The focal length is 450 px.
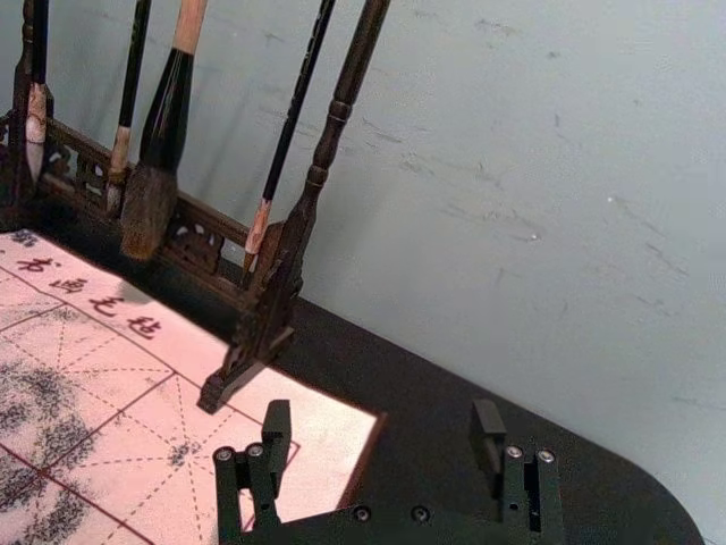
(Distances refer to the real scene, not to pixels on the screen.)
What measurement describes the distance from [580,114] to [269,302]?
269 millimetres

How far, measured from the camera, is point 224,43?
0.399 meters

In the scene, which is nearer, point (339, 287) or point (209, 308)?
point (209, 308)

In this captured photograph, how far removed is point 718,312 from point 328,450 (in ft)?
1.055

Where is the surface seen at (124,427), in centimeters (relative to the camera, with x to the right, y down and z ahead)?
(-13.7, 9.0, 25.8)

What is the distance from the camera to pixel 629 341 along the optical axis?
377 mm

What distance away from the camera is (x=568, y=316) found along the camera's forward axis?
1.262ft

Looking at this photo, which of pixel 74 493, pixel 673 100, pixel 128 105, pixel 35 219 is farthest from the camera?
pixel 35 219

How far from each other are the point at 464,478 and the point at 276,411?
0.216 metres

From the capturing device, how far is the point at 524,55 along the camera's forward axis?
0.335 metres

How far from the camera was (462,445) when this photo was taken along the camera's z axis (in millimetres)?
345

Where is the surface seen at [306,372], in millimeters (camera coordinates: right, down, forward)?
(-43, 80, 358)

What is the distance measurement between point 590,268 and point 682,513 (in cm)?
21.5

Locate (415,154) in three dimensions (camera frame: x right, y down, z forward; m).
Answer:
(0.047, -0.100, 0.380)

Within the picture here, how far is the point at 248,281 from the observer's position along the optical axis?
305 millimetres

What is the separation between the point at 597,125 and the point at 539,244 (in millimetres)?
100

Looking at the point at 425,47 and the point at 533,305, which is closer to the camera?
the point at 425,47

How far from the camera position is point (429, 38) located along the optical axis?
350mm

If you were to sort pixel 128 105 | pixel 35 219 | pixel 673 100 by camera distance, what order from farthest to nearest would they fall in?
pixel 35 219 > pixel 673 100 > pixel 128 105

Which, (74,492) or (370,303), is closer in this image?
(74,492)

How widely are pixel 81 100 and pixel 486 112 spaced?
40.9 centimetres

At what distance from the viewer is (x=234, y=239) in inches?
11.85

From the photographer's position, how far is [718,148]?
0.318 m
